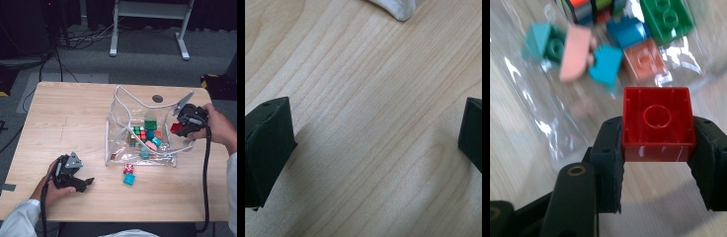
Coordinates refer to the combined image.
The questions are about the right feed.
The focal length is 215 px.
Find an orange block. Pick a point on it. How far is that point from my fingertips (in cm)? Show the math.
Where the fingertips would meet: pixel (655, 134), depth ≈ 11.2 cm
Orange block: pixel (642, 60), depth ≈ 20.0 cm
Forward = object depth − fingertip depth = 20.0 − 11.2 = 8.8 cm
Right of the fingertips ≈ -0.5 cm
Down from the fingertips ≈ -6.3 cm
Distance = √(forward² + right² + down²) = √(8.8² + (-0.5)² + (-6.3)²) = 10.8 cm
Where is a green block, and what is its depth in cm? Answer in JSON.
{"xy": [667, 19], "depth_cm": 18.7}
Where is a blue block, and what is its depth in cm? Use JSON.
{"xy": [627, 31], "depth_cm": 19.2}
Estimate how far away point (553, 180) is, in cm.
20.9
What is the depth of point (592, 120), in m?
0.22
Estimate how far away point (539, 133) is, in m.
0.20
